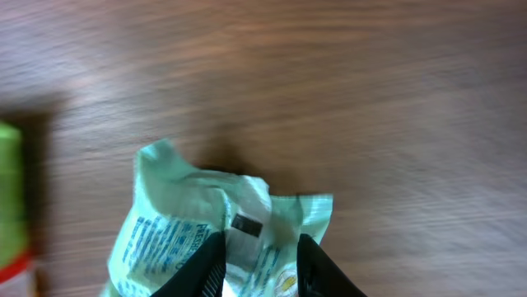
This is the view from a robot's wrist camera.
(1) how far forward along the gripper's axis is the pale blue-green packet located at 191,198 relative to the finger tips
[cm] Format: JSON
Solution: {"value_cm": 1.3}
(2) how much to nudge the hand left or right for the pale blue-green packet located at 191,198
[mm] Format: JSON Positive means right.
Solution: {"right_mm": -27}
